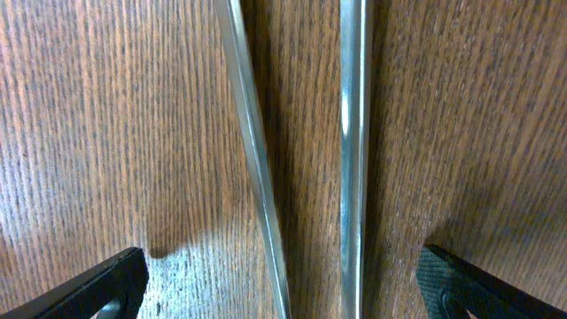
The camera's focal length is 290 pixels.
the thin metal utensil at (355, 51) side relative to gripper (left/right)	Right
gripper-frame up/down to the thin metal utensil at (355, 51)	Up 6.4 cm
